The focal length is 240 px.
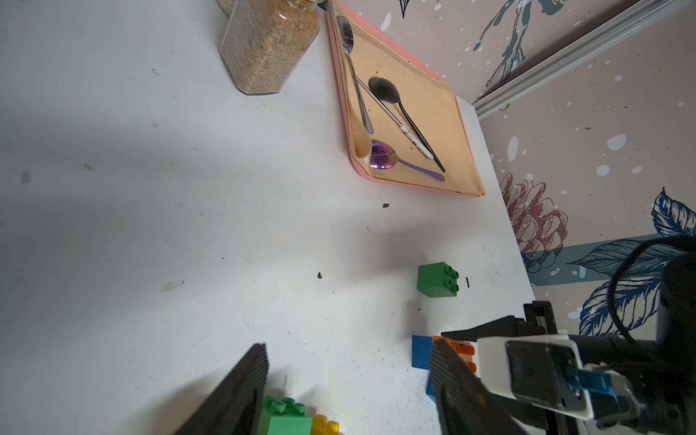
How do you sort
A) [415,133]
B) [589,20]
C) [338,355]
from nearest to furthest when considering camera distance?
[338,355]
[415,133]
[589,20]

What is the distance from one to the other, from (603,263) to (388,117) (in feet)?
2.071

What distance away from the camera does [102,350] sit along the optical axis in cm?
13.5

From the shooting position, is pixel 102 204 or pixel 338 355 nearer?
pixel 102 204

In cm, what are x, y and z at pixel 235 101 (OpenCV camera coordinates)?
(-10.4, -9.7, 22.8)

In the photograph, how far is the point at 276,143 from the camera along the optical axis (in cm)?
24.5

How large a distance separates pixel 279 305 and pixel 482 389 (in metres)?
0.167

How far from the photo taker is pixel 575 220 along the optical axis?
61.4cm

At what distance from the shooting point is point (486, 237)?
1.707ft

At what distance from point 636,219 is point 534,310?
582mm

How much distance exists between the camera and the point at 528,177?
68.4 cm

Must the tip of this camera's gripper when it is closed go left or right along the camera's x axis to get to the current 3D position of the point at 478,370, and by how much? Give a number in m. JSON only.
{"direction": "right", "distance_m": 0.136}

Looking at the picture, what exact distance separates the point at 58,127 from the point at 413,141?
39.3 centimetres

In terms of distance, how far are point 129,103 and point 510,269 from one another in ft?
2.242

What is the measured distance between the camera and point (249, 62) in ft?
0.679

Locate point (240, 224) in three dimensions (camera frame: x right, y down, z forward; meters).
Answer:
(-0.087, 0.009, 0.201)

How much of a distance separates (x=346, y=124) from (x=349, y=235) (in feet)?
0.428

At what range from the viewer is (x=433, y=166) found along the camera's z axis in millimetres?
433

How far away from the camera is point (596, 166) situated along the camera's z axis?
58.4cm

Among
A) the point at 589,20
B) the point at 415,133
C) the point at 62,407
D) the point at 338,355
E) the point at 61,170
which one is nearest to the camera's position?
the point at 62,407

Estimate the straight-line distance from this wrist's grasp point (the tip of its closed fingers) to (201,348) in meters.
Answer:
0.124

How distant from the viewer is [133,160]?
16.7cm

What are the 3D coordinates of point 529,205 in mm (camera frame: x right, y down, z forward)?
(512, -18, 683)

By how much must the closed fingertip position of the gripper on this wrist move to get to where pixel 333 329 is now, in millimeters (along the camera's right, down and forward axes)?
(-12, 53, 135)

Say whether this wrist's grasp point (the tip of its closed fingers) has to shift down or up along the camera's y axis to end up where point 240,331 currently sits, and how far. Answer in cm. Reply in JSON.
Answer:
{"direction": "down", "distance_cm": 3.2}

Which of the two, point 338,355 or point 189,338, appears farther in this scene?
point 338,355

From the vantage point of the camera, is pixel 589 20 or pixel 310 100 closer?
pixel 310 100
